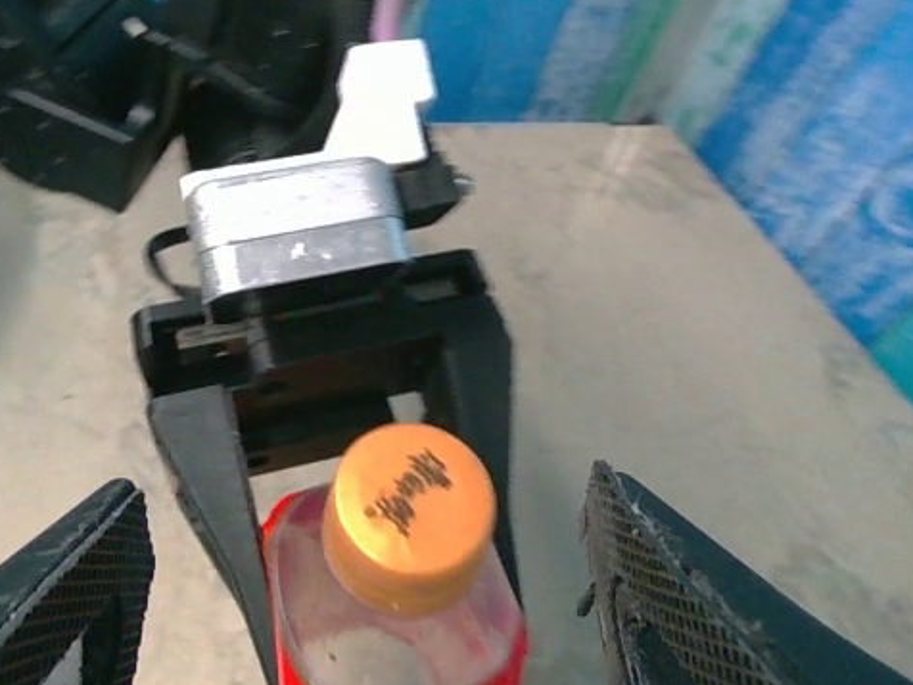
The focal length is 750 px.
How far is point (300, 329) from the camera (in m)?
0.198
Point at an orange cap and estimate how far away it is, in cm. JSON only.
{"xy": [407, 526], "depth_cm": 12.8}
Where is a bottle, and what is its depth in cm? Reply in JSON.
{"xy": [403, 641], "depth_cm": 15.2}
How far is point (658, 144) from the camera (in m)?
0.825
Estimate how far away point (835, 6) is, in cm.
67.9
